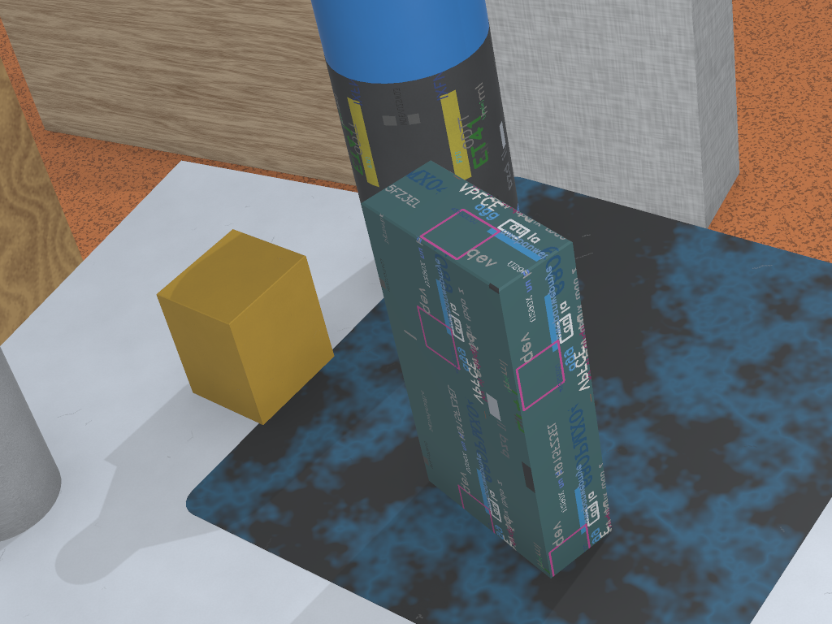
Prompt: What's the camera's distance to the block located at (x=247, y=325)? No need to be exact.
Response: approximately 78 cm

Prompt: Compute the real length of the box located at (x=493, y=361). No need to be exact.
Response: approximately 19 cm

Prompt: I'd like the distance from the camera to the box located at (x=493, y=361). No need to be exact.
Response: approximately 63 cm

